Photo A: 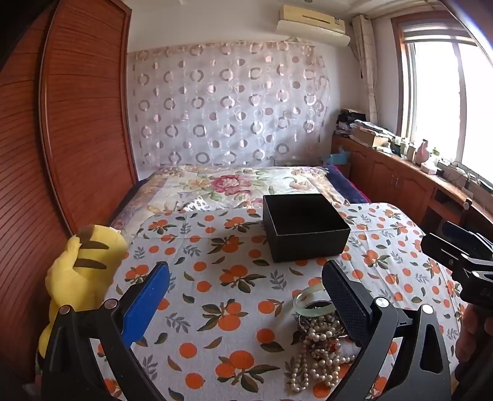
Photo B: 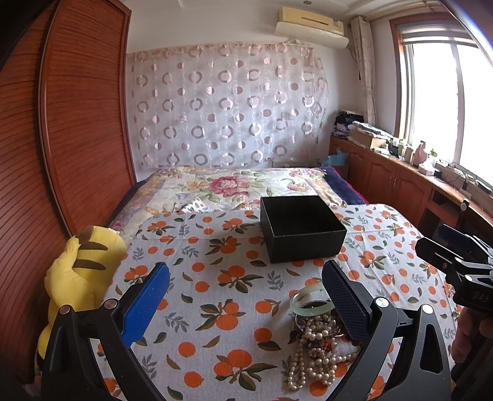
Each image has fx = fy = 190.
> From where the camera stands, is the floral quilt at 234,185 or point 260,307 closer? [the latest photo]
point 260,307
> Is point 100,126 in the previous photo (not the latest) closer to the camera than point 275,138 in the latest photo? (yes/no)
yes
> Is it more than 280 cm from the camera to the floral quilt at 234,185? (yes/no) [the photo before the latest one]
no
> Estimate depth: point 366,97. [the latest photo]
155.5 cm
